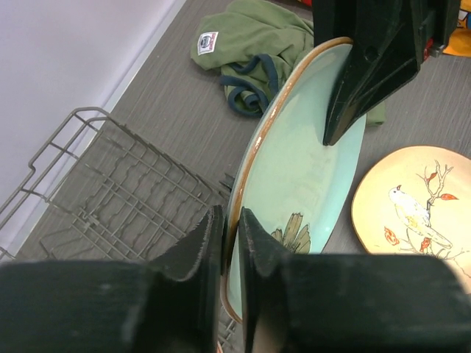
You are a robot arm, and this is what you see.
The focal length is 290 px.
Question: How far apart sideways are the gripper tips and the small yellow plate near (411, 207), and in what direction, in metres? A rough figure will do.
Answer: Roughly 0.25 metres right.

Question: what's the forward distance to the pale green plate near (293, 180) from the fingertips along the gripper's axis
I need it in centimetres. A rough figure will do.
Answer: Around 5 centimetres to go.

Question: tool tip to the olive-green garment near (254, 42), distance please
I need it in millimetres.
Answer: Around 404 millimetres to the olive-green garment near (254, 42).

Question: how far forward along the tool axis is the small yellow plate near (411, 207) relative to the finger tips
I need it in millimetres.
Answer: 144 millimetres more.

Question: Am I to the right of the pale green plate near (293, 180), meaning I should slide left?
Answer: No

